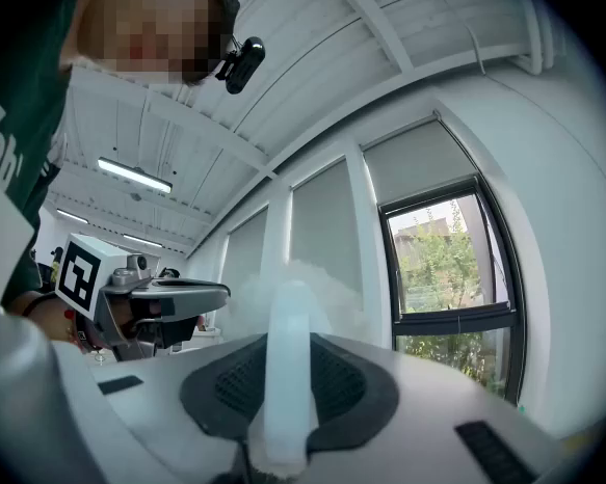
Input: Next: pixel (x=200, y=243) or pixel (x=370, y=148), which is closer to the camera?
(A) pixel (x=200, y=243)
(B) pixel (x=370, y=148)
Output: B
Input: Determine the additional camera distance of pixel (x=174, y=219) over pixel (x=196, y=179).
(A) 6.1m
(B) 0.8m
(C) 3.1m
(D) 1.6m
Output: B
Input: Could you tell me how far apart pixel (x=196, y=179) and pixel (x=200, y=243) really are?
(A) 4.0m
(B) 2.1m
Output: B
